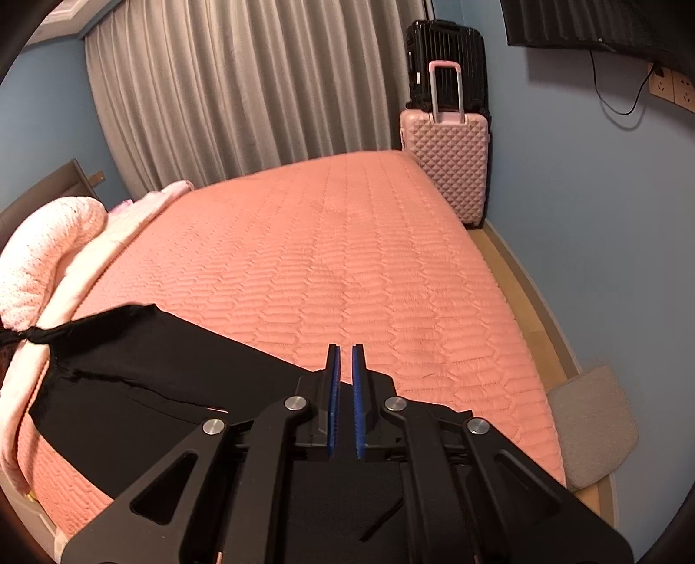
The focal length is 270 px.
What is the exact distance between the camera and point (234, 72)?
1.16 metres

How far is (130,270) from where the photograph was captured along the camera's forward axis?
0.67 m

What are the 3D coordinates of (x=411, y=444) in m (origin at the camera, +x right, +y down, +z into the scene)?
(0.016, 0.042, 0.060)

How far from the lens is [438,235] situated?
0.55 metres

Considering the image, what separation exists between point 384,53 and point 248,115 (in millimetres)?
908

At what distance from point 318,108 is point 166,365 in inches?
62.73

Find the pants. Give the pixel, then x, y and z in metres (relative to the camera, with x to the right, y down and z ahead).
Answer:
[152, 369], at (-0.341, 0.149, 0.359)

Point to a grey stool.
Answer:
(591, 425)

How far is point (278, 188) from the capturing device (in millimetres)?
933

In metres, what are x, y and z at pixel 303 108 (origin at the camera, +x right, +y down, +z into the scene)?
(-0.279, -1.076, 1.388)

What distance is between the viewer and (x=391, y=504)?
20.4 cm

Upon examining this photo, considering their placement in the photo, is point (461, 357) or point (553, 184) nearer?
point (461, 357)

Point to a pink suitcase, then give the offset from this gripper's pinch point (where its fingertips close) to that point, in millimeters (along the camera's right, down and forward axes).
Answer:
[448, 161], offset (511, -671, 1097)

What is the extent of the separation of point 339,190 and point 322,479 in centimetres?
77.1

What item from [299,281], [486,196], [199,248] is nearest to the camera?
[299,281]

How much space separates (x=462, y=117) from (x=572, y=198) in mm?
708

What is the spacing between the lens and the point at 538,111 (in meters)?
0.68

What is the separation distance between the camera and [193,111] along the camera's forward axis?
1330mm

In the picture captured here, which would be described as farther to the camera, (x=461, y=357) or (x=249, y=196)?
(x=249, y=196)

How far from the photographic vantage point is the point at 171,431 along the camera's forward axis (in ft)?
0.92
